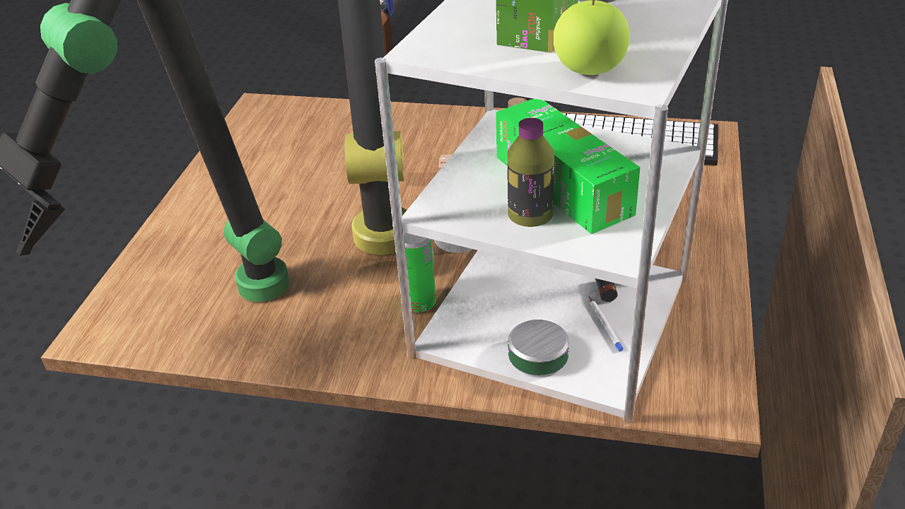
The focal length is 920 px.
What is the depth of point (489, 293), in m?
1.417
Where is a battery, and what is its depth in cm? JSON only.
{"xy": [606, 290], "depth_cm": 137.3}
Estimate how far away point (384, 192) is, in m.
1.474
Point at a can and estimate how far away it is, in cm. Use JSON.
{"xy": [538, 347], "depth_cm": 127.0}
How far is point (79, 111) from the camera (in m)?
3.350
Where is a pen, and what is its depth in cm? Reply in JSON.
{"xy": [606, 325], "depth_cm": 133.7}
